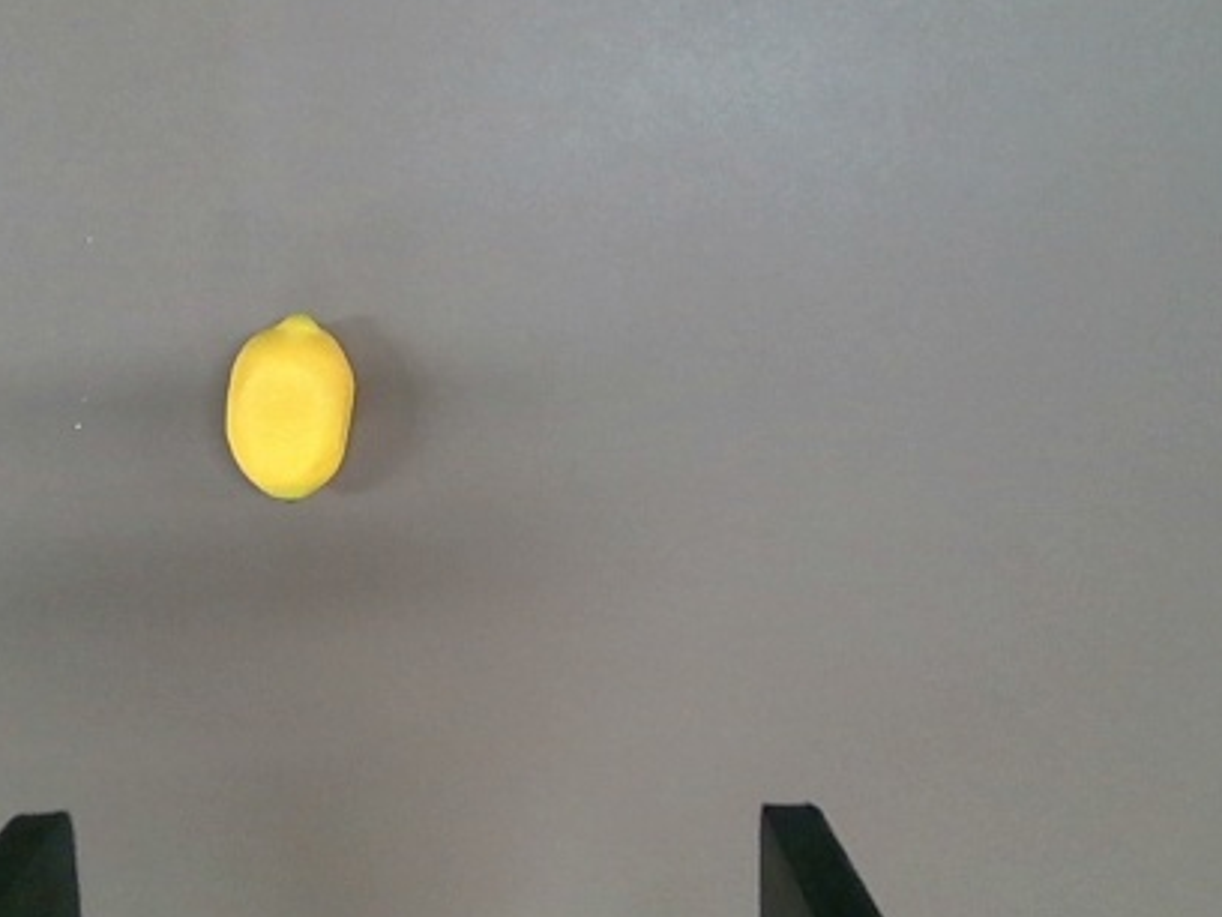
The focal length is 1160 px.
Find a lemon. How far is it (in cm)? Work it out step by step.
Position in the image: (292, 379)
Opposite edges: (278, 495), (301, 317)
Size in the image = √((301 - 278)² + (495 - 317)²) = 179 px
Physical size ≈ 8.6 cm
Depth = focal length · physical size / size in the image = 1160 · 8.6 / 179 = 55.7 cm
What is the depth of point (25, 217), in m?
0.591
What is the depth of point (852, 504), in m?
0.600
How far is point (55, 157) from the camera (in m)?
0.586
